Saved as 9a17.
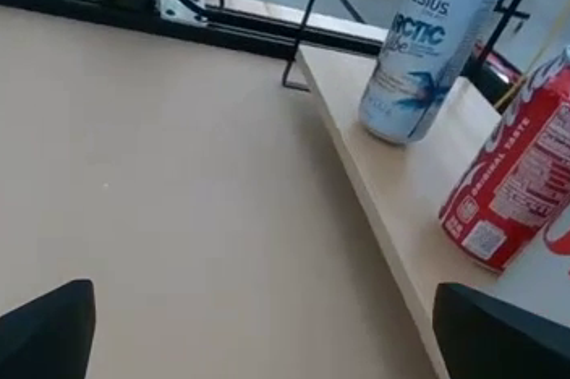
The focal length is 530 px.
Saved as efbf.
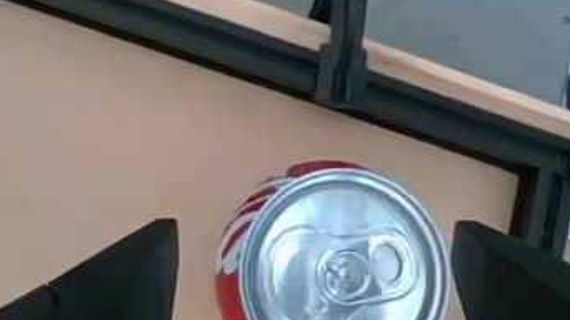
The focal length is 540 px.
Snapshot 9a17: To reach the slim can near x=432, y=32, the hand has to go right.
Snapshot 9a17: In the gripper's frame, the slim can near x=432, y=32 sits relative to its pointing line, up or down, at 1.9 inches up.
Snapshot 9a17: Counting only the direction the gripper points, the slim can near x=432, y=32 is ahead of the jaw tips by 10.3 inches.
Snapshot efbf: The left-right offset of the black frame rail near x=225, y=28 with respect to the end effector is 1.3 inches to the left.
